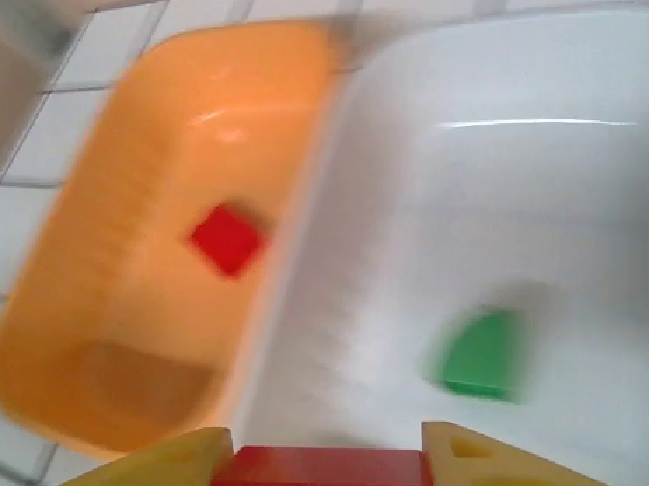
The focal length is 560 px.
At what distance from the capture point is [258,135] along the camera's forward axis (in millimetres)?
363

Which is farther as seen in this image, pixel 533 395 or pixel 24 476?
pixel 24 476

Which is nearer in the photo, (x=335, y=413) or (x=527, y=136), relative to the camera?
(x=335, y=413)

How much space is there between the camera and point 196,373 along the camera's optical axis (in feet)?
0.992

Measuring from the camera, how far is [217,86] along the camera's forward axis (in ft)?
1.193

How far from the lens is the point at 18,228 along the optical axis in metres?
0.432

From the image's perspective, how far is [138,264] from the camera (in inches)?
14.02

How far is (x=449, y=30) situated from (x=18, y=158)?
1.294ft

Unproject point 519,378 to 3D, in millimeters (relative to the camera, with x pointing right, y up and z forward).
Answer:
(83, -58, 238)

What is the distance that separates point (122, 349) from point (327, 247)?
6.10 inches

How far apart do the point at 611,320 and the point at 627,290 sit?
15 mm

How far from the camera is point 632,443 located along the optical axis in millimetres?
211

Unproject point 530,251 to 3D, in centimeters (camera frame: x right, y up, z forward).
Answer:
(9.6, -0.4, 26.1)

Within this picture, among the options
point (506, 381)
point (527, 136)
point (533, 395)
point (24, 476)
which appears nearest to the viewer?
point (506, 381)

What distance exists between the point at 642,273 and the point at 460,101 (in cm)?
12.0

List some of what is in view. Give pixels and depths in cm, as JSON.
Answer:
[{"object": "white tray", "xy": [645, 192], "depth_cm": 25.0}, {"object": "green brick", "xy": [484, 353], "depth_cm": 21.7}, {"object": "orange tray", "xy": [140, 192], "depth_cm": 36.4}]

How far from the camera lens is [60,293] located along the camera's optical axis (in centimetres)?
32.0

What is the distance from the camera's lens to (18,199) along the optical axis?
45.0 cm
